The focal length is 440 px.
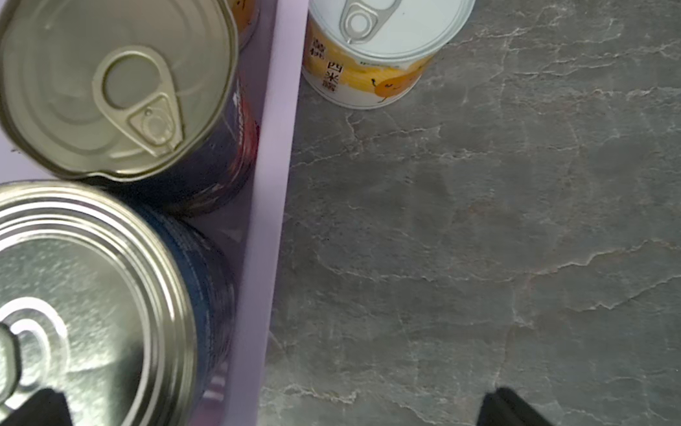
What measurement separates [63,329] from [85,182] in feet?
0.125

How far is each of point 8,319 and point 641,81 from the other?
0.310 meters

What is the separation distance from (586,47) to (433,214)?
12.4 centimetres

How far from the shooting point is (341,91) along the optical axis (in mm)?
219

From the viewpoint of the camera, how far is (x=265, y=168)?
0.146 m

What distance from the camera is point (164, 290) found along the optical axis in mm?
110

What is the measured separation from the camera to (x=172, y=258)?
4.32 inches

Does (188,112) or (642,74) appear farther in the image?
(642,74)

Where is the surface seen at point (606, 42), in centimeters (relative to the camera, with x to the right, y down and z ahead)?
(14.4, -9.0, 26.4)

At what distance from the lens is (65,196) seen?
0.106 meters

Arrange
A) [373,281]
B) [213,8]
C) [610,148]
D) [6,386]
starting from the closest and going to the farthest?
[6,386] < [213,8] < [373,281] < [610,148]

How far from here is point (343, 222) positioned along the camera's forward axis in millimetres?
232

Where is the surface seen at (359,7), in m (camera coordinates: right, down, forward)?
(0.007, -0.081, 0.181)

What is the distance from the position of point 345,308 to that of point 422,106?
0.355 ft

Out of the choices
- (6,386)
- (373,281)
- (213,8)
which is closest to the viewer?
(6,386)

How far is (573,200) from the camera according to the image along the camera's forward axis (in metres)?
0.252

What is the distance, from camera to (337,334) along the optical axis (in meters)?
0.226

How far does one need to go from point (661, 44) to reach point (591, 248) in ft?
0.382

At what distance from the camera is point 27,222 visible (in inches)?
4.10

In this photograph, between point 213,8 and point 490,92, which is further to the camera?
point 490,92

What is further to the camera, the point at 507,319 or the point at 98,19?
the point at 507,319

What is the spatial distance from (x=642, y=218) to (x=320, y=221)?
16.6 cm

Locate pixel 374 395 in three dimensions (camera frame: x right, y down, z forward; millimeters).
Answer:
(14, 81, 227)
